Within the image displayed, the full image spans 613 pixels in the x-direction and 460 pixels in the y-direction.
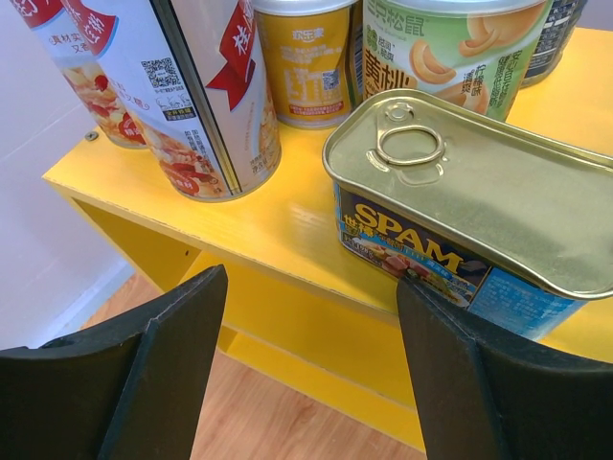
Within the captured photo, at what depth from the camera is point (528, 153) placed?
12.6 cm

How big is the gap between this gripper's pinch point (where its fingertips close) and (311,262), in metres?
0.018

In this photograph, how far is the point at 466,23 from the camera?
0.413ft

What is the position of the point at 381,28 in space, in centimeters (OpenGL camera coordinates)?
(2.7, 8.0, -14.5)

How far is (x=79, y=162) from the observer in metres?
0.219

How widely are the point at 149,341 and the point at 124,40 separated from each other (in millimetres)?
99

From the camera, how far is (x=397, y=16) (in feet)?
0.443

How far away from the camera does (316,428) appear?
0.439 metres

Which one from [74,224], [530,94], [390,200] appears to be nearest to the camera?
[390,200]

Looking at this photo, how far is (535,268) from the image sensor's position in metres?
0.102

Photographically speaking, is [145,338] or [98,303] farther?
[98,303]

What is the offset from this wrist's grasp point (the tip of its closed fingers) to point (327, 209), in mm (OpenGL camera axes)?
(8, 30, -33)

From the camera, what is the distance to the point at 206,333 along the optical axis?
0.406ft

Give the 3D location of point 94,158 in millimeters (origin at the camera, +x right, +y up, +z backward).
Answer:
(-129, 44, -219)

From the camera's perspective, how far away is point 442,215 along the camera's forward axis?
0.115 metres

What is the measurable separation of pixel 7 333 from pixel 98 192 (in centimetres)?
43.6

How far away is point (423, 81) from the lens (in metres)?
0.148

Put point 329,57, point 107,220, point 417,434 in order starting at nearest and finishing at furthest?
point 329,57, point 107,220, point 417,434

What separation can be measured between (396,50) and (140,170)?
0.150 metres

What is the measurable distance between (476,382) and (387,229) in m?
0.064

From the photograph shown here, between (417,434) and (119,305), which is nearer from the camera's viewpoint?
(417,434)

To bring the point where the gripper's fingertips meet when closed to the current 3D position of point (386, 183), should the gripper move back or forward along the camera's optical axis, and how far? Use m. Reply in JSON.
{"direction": "back", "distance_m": 0.025}

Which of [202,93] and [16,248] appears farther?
[16,248]

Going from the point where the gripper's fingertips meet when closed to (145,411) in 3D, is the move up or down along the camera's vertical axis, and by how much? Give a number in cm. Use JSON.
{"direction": "down", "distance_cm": 2.0}

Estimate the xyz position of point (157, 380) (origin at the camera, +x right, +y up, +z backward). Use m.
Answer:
(-0.036, -0.034, -0.086)

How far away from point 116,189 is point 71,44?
0.071 m

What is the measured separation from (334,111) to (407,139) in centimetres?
8.0
